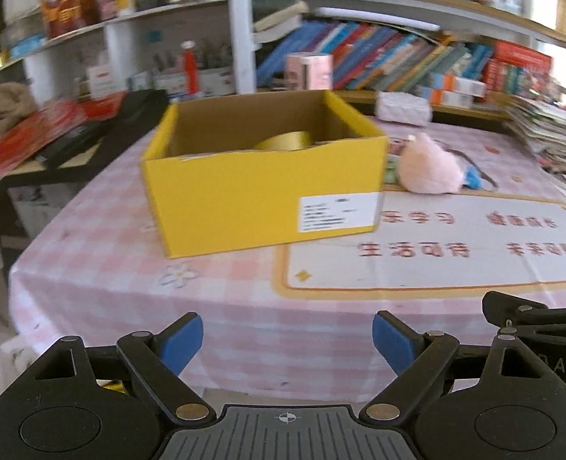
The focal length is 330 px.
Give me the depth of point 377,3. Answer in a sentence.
I'd estimate 27.1 in.
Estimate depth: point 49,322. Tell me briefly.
Roughly 15.1 in from the viewpoint.
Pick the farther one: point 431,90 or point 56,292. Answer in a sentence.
The farther one is point 431,90.
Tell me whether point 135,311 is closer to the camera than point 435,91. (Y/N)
Y.
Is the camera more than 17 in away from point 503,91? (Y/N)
Y.
